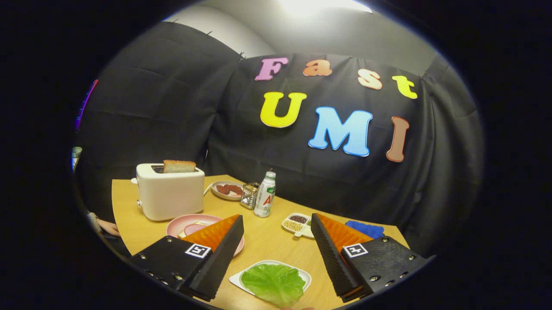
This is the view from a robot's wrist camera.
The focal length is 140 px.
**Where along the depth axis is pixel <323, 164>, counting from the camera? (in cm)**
59 cm

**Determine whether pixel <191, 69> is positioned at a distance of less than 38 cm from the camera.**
Nope

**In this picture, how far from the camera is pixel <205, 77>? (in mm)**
716 mm

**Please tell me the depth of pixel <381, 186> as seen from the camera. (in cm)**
47 cm

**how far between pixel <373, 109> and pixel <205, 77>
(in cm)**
104 cm

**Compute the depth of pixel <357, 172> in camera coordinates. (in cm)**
53 cm

